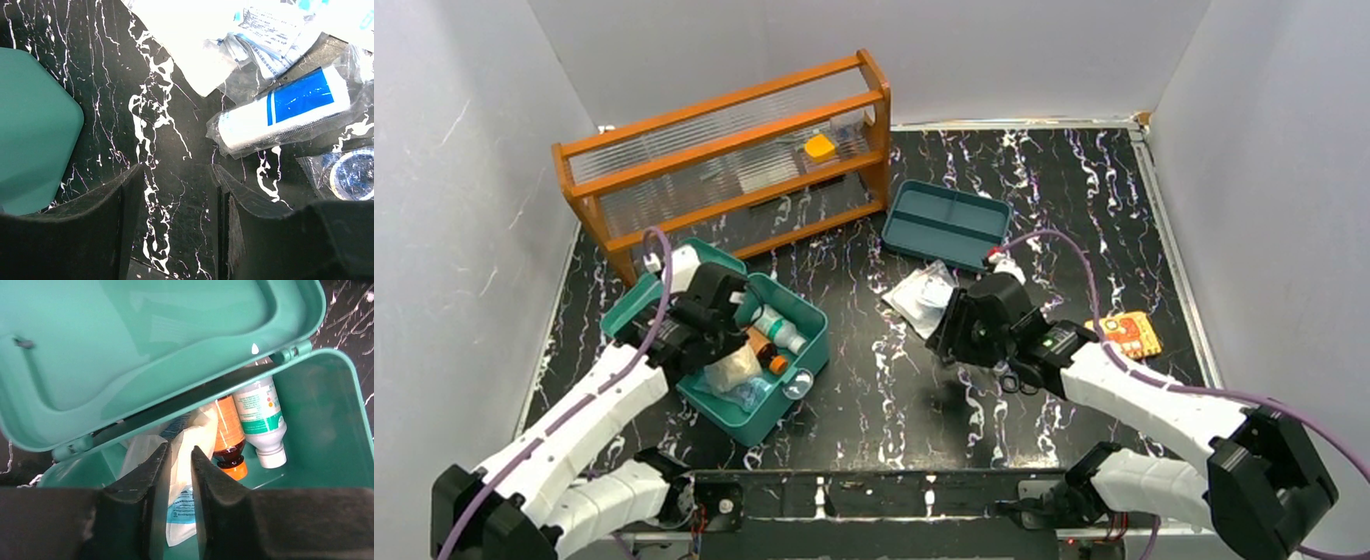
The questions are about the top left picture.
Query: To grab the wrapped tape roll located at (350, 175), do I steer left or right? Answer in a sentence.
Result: Relative to the end effector, the wrapped tape roll located at (350, 175) falls on the right.
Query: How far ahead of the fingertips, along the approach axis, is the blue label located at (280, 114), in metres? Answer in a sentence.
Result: The remaining forward travel before the fingers are even with the blue label located at (280, 114) is 0.024m.
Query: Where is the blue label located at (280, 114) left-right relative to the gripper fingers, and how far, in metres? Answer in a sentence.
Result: For the fingers to line up with the blue label located at (280, 114), the hand should shift 0.068m to the right.
